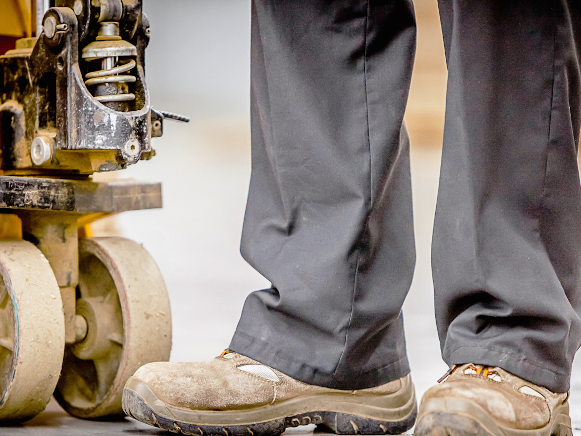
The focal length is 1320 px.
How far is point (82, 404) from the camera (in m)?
1.472
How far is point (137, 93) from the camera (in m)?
1.357
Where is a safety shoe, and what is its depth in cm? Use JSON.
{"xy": [259, 400], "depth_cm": 131.5}
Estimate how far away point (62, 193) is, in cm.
138.2
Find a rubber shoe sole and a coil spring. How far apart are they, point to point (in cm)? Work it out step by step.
Rubber shoe sole: at (276, 413), depth ~ 132.5 cm
Coil spring: at (112, 77), depth ~ 132.5 cm
Difference across the image ~ 37.5 cm
Depth difference = 132.5 - 132.5 = 0.0 cm
Distance = sqrt(difference across the image**2 + depth difference**2) = sqrt(37.5**2 + 0.0**2) = 37.5 cm
